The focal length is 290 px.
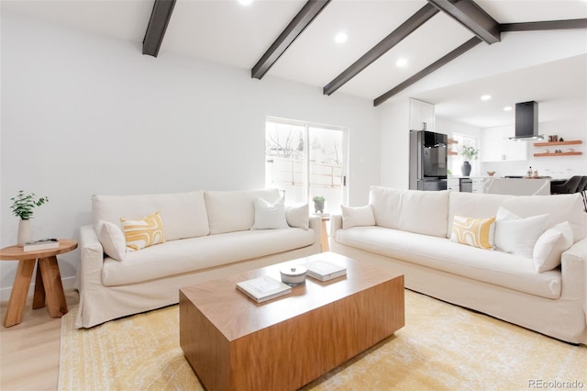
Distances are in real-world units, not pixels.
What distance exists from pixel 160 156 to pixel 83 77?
98cm

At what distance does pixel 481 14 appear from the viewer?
128 inches

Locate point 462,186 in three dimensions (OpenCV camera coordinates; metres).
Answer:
(3.51, -0.18, 6.11)

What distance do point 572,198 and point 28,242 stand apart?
13.4 feet

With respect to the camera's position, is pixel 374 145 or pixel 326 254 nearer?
pixel 326 254

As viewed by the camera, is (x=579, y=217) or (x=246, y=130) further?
(x=246, y=130)

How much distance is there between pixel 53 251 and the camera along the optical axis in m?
2.12

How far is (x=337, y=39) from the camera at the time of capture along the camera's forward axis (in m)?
3.52

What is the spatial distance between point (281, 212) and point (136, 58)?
7.32 ft

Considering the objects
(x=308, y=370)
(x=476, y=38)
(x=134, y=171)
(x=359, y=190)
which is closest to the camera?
(x=308, y=370)

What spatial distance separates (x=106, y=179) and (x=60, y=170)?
375mm

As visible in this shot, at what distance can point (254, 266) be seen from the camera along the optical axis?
9.24ft

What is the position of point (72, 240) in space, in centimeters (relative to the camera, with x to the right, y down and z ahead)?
(-201, 41, 269)

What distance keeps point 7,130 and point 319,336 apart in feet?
9.90

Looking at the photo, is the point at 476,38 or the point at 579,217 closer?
the point at 579,217

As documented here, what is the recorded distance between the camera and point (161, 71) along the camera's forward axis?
3.23 meters

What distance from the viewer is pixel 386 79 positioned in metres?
4.60

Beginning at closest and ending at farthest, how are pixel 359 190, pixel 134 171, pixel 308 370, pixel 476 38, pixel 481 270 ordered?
pixel 308 370, pixel 481 270, pixel 134 171, pixel 476 38, pixel 359 190

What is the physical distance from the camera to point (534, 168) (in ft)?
23.5

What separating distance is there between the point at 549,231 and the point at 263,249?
2.19 m

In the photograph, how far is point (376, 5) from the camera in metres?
3.09

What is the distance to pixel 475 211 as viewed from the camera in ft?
8.73

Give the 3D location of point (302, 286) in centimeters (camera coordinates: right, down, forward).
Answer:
(5, 53, 172)
